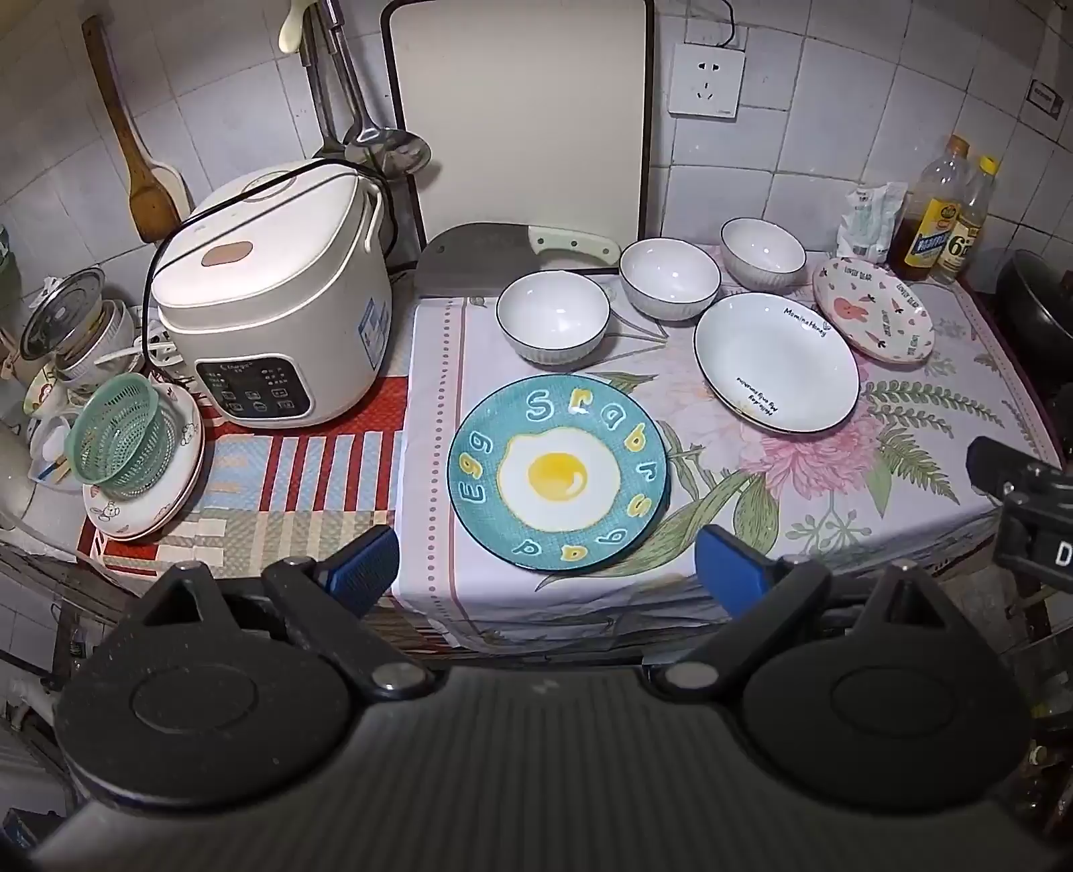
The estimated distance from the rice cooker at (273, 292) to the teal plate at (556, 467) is 0.30 meters.
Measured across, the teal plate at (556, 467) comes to 0.20 meters.
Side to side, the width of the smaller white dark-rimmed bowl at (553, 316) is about 0.12 meters.
